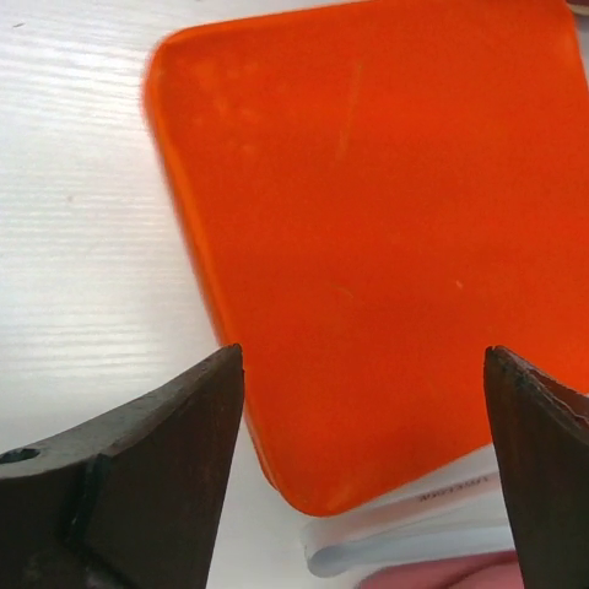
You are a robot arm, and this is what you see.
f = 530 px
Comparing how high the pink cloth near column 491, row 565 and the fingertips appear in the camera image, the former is lower.
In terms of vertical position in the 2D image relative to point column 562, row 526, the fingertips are further up.
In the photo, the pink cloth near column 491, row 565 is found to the right of the gripper.
